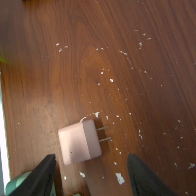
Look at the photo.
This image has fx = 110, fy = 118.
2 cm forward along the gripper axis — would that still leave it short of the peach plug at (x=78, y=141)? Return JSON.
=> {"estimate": true}
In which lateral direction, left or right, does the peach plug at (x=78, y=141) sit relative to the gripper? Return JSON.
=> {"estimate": "left"}
